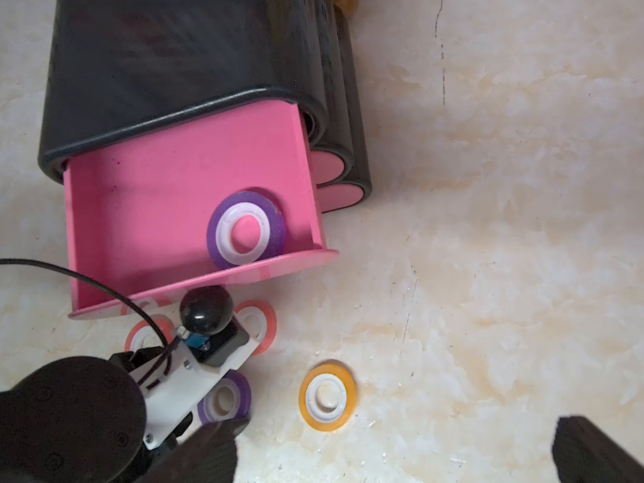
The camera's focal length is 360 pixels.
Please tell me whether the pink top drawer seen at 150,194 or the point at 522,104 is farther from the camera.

the point at 522,104

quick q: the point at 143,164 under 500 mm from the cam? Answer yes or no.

yes

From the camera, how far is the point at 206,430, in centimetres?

9.7 cm

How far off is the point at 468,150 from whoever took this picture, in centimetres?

35.1 cm

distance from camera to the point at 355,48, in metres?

0.435 m

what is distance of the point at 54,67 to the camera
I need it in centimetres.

28.5 cm

